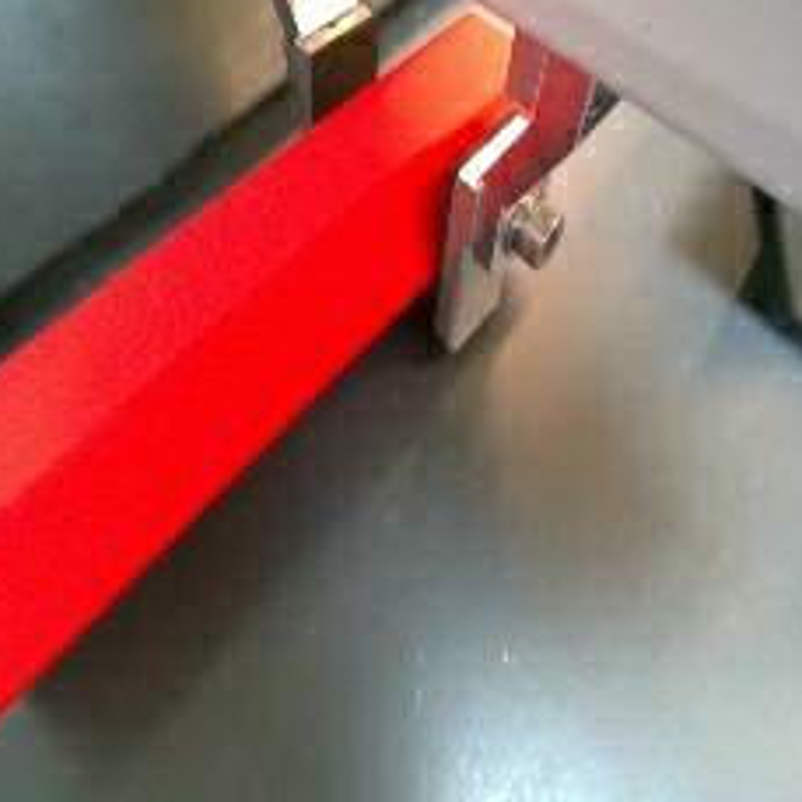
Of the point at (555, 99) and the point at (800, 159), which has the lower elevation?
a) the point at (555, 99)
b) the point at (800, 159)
a
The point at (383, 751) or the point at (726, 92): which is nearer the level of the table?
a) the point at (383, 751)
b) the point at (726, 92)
a
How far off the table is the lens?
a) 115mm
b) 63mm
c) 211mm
a
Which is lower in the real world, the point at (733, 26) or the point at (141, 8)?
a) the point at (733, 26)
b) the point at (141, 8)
b
